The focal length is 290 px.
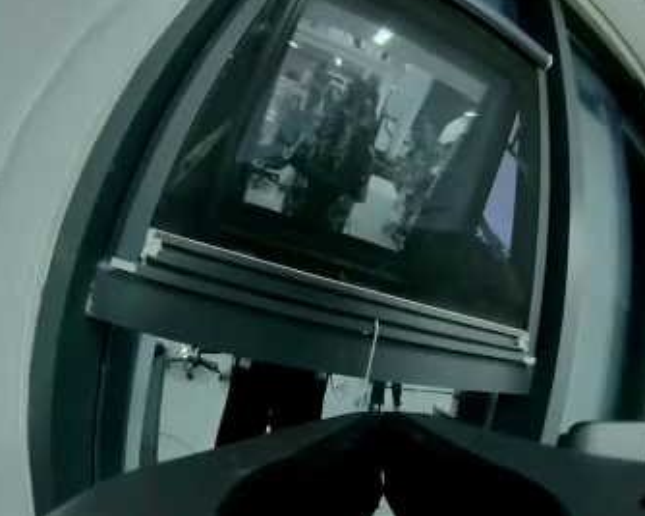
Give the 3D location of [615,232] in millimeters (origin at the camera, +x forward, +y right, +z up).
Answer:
(852, 1216, 118)

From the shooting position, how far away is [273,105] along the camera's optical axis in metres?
0.412

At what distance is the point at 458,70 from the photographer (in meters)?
0.507

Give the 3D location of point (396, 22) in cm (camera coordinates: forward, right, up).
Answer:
(48.5, 13.0, 48.1)

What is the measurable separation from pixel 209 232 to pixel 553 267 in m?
0.614

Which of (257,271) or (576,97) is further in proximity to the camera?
(576,97)

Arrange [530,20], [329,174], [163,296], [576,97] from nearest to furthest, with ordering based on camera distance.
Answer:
1. [163,296]
2. [329,174]
3. [576,97]
4. [530,20]

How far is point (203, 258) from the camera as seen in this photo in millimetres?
360

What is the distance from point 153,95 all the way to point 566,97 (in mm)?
856

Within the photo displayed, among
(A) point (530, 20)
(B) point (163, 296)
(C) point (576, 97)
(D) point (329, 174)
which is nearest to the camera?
(B) point (163, 296)

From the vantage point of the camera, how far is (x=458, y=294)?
1.453 feet

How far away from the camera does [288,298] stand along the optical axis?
0.373m

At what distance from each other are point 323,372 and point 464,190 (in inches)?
15.18

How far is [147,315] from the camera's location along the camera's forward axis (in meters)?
0.336

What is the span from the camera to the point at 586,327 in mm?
770

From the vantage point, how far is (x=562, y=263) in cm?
45.5

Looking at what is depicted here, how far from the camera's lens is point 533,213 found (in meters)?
0.498

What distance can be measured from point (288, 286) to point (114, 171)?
25.4 centimetres

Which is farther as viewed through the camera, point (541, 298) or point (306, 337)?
point (541, 298)

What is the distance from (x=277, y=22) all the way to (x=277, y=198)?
319 mm

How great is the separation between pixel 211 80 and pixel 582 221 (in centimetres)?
73.5

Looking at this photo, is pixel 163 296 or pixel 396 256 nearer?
pixel 163 296

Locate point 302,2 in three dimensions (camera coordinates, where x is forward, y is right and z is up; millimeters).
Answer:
(441, -56, 463)
